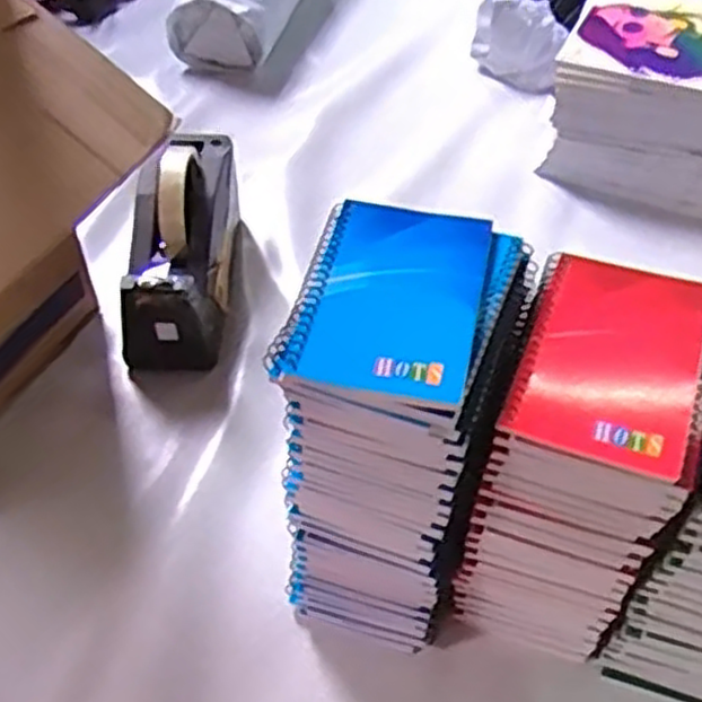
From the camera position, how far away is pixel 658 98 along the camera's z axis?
2.457 ft

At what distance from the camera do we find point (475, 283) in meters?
0.423

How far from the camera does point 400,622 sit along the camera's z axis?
51.0 cm

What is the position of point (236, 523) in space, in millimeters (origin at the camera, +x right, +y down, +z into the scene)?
(-84, 127, 593)

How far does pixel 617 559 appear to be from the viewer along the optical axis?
0.433m

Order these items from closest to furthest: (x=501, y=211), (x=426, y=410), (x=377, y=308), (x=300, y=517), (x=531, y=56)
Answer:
(x=426, y=410)
(x=377, y=308)
(x=300, y=517)
(x=501, y=211)
(x=531, y=56)

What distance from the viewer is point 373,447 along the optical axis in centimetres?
40.8

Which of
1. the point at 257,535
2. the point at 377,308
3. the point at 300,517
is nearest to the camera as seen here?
the point at 377,308

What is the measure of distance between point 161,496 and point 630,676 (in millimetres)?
339

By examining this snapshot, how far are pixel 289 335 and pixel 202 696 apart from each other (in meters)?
0.263

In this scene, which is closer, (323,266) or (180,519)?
(323,266)

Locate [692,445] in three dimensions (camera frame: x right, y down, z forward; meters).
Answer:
(0.155, 0.044, 0.386)

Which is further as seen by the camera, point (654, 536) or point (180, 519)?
point (180, 519)

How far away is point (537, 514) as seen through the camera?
434 millimetres

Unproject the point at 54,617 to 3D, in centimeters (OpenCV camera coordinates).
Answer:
(-20.1, 18.1, 53.7)

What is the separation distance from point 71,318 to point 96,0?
1.605 feet

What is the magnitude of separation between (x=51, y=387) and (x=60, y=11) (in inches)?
20.21

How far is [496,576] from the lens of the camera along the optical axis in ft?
1.568

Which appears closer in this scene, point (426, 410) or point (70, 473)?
point (426, 410)

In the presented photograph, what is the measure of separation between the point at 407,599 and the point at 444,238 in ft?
0.695

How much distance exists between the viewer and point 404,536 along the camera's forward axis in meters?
0.450

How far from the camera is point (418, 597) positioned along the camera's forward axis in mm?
484

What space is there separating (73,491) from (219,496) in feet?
0.360
